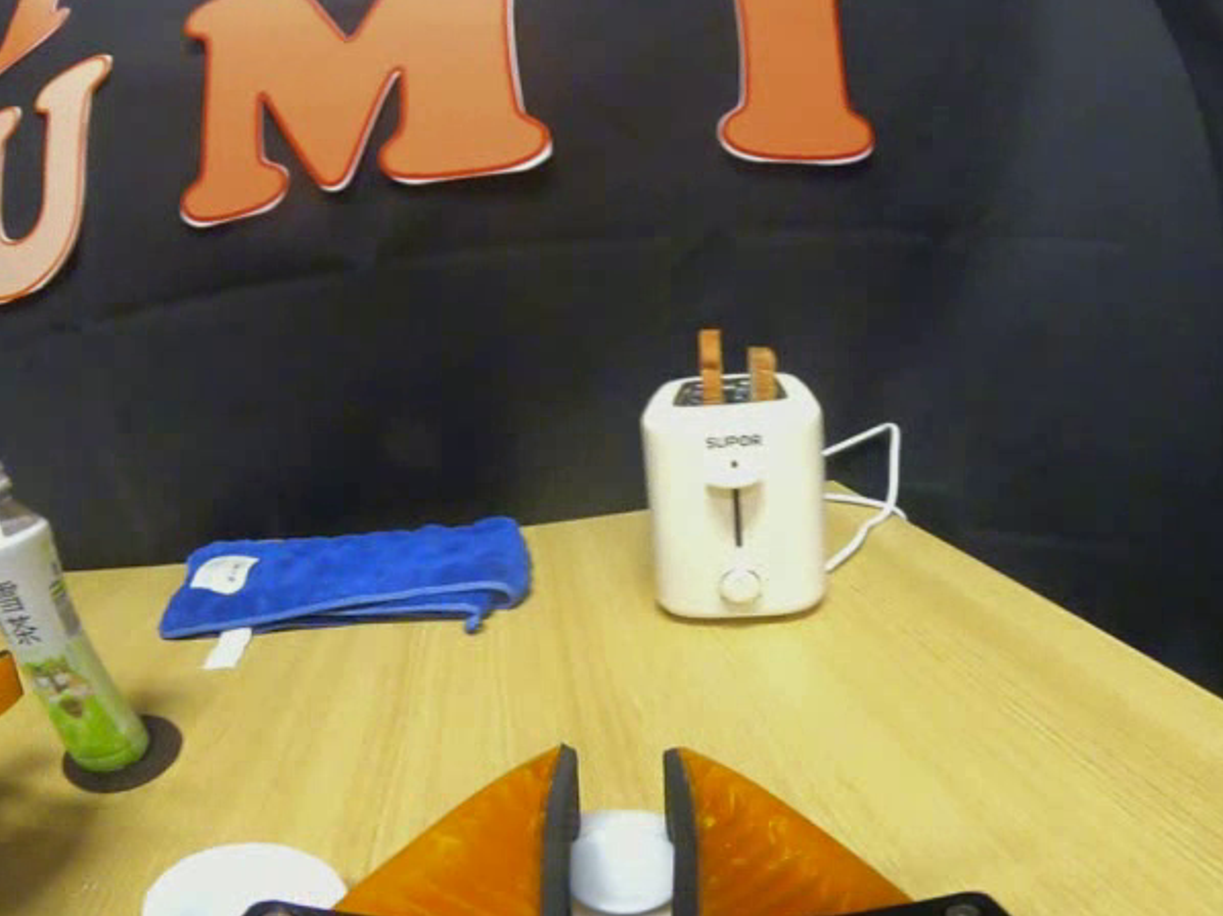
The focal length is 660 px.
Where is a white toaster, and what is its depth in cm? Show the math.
Position in the image: (729, 452)
Endpoints: (649, 501), (823, 490)
Size in the image = √((823 - 649)² + (501 - 490)²) = 174 px
Actual size ≈ 12.2 cm
Distance from the camera = focal length × actual size / size in the image = 660 × 12.2 / 174 = 46.3 cm
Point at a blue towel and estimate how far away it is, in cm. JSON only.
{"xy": [436, 569], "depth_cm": 55.9}
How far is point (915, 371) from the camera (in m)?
0.682
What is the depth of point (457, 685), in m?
0.421
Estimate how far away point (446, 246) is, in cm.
59.8
